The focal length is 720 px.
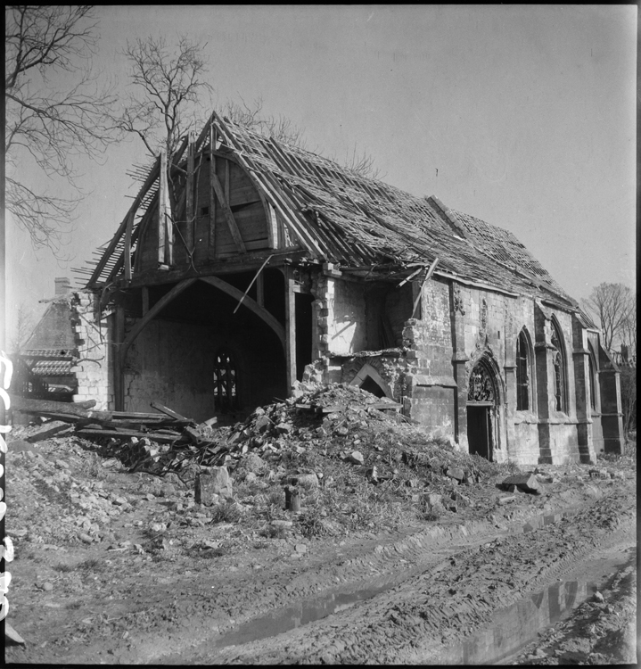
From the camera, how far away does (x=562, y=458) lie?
23719 millimetres

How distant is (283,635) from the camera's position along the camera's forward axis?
606 cm

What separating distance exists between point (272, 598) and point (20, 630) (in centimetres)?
224

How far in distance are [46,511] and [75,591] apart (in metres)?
2.53

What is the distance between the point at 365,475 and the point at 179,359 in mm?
9999

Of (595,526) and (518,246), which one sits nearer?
(595,526)

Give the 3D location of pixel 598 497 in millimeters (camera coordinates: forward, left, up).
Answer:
(14430, -5599, -3275)

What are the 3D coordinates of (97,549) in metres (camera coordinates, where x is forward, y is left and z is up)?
(8.30, 2.58, -2.48)

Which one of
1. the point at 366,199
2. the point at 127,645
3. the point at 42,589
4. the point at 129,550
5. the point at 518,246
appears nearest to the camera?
the point at 127,645

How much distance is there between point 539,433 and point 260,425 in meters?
12.9

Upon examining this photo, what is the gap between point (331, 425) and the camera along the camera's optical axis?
1281cm

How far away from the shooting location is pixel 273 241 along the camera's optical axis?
1648 centimetres

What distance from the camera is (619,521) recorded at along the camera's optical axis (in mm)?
11344

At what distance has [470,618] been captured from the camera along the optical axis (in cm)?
662

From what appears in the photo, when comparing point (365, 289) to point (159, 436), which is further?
point (365, 289)

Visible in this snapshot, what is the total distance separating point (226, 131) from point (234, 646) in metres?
15.1

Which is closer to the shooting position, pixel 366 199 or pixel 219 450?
pixel 219 450

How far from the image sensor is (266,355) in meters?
22.9

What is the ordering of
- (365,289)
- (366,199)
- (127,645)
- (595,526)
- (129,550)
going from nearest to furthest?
(127,645) < (129,550) < (595,526) < (365,289) < (366,199)

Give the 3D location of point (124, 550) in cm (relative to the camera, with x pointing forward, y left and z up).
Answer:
(822, 225, -248)

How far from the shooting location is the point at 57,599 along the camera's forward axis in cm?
664

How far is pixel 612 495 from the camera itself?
1445cm

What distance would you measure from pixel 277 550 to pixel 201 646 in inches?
107
